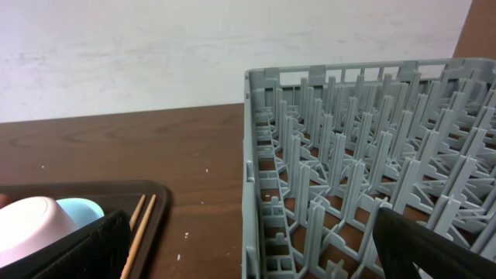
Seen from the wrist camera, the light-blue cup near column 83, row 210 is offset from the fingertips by 17.9 centimetres left.
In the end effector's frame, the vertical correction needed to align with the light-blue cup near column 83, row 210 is 11.4 centimetres down.
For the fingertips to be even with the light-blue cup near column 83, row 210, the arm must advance 14.3 centimetres.
